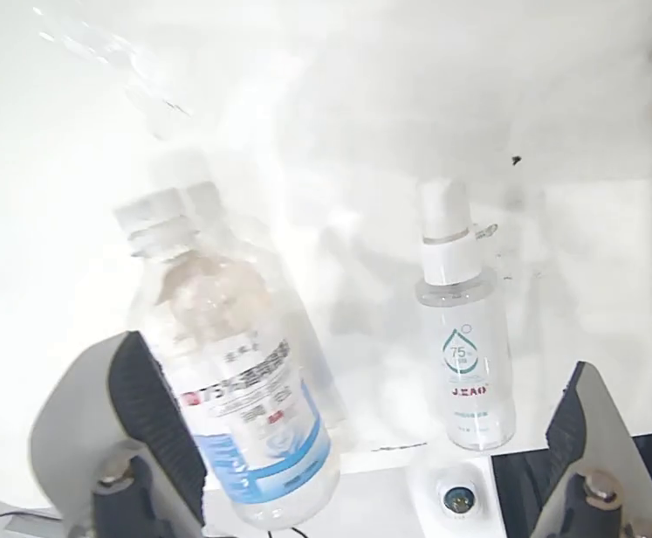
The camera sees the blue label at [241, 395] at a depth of 0.191 metres.
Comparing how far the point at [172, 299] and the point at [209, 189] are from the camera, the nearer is the point at [172, 299].
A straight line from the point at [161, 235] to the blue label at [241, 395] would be 0.078 metres long.
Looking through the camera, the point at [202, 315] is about 0.190 metres away.
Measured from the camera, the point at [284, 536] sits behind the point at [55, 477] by 1.050 metres.
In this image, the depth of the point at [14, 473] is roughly 0.321 metres.
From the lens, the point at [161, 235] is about 0.191 metres away.
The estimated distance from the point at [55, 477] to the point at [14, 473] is 0.330 metres.
